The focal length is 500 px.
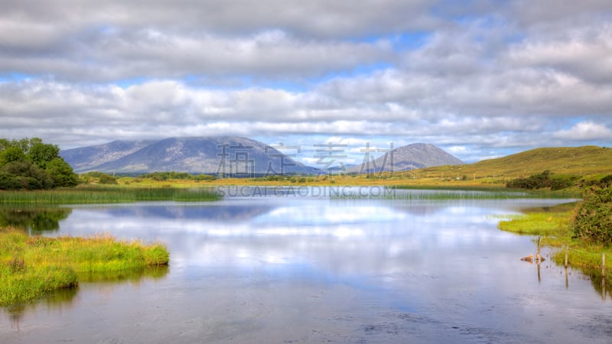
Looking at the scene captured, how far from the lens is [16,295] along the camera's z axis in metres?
16.6

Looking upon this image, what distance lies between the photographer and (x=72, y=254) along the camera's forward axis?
22.1 meters

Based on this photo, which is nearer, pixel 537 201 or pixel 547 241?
pixel 547 241

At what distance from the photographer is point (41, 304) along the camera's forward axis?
16328mm

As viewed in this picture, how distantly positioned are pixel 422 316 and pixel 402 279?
5.58 meters

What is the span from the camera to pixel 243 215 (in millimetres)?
52594

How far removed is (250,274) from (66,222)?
91.6 ft

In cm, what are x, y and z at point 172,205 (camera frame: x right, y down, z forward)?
(-1731, 432, 6425)

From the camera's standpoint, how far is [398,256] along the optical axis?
27.4 metres

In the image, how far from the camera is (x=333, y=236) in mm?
35625

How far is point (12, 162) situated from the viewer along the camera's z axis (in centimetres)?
7344

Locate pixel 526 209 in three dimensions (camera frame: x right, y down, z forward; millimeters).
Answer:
(24269, 4164, 54469)

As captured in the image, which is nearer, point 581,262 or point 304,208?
point 581,262

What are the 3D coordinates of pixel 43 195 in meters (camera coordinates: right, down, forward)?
(-35.01, 3.12, 66.19)

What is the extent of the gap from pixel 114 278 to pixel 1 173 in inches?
2347

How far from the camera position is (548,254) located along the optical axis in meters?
26.3

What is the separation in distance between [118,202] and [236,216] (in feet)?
84.7

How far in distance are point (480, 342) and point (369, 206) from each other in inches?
2022

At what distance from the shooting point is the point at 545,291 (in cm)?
1878

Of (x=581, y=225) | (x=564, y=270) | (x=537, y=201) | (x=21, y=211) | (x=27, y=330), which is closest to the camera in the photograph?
(x=27, y=330)

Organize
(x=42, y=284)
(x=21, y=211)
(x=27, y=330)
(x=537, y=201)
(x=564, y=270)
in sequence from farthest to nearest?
(x=537, y=201)
(x=21, y=211)
(x=564, y=270)
(x=42, y=284)
(x=27, y=330)

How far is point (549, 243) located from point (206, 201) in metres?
51.1

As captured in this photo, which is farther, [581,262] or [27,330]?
[581,262]
